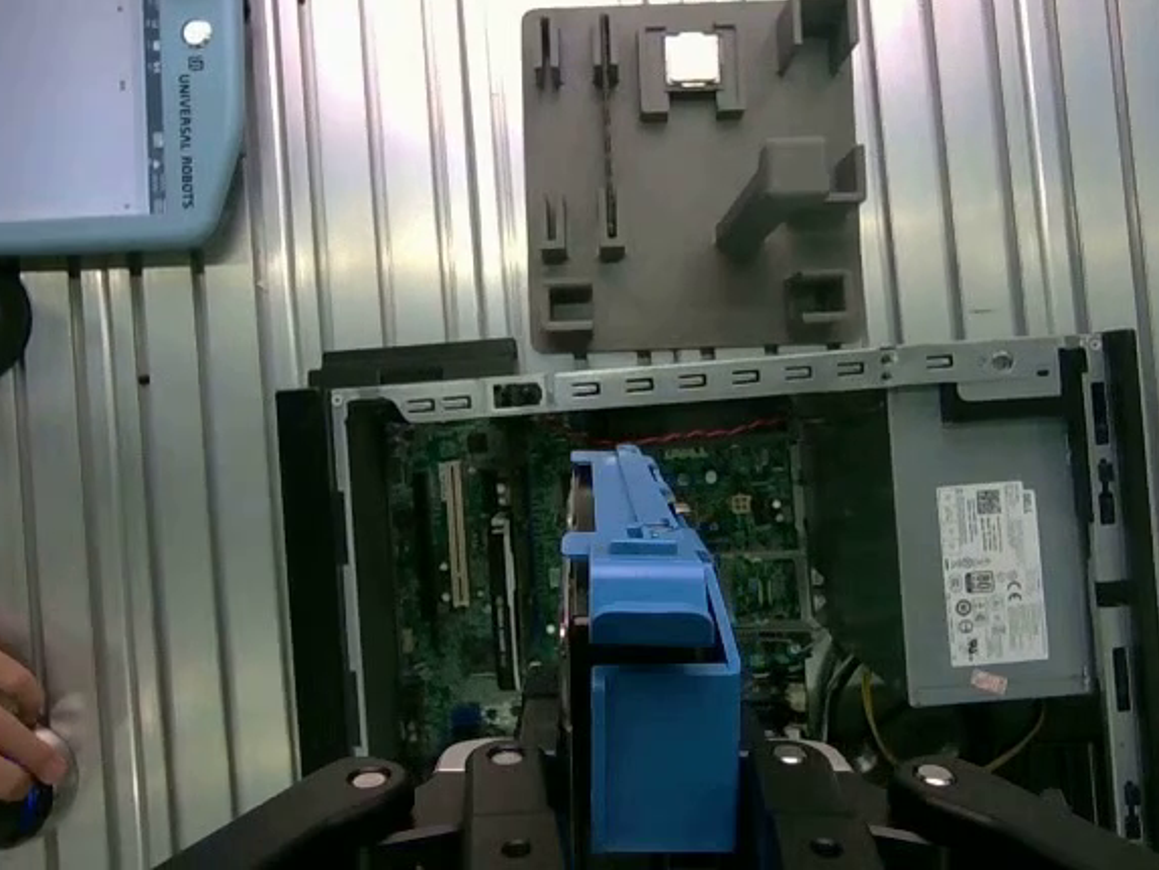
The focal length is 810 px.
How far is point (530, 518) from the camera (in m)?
0.485
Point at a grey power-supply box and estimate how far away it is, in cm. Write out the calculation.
Location: (947, 500)
Edge pixels: (935, 389), (958, 702)
Size in the image = √((958 − 935)² + (702 − 389)²) = 314 px
Real size ≈ 13.5 cm
Depth = focal length × real size / size in the image = 810 × 13.5 / 314 = 34.8 cm
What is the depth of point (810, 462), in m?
0.478
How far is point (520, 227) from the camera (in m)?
0.510
